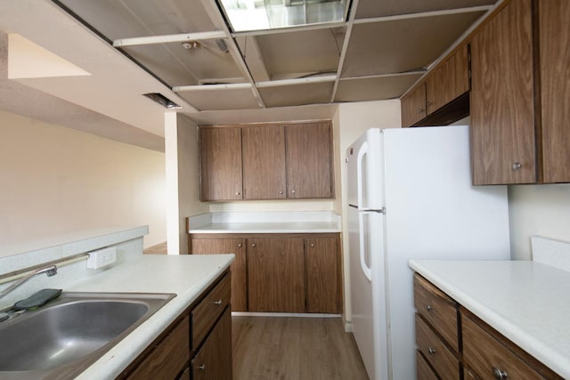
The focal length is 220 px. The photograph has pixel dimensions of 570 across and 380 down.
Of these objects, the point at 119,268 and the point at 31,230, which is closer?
the point at 119,268

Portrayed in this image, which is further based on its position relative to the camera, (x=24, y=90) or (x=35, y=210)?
(x=35, y=210)

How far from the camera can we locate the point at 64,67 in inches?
61.0

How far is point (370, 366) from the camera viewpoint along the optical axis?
55.1 inches

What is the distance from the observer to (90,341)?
85 centimetres

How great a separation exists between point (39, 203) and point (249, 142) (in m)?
3.30

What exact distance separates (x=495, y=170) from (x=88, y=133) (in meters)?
5.44

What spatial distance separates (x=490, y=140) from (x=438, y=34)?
0.69 m

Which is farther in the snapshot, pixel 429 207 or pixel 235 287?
pixel 235 287

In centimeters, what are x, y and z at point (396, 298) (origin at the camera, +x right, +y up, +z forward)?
(64, -63, 125)

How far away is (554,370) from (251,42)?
1716 millimetres

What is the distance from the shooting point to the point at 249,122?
8.80ft

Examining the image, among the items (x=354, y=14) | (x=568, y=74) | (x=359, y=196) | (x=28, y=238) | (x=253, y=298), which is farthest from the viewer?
(x=28, y=238)

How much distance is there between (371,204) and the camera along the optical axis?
51.9 inches

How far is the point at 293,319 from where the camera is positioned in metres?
2.32

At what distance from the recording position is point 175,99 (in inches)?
77.2

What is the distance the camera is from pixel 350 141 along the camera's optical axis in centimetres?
214

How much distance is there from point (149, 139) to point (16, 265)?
3945 mm

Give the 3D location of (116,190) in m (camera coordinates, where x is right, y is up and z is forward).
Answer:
(-3.52, -0.02, 4.54)

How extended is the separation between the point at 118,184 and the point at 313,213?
4278mm

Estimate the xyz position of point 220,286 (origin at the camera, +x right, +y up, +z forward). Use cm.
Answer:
(-35, -53, 120)

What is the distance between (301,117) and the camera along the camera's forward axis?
2.52m

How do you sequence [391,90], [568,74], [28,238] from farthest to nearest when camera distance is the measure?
[28,238] > [391,90] > [568,74]
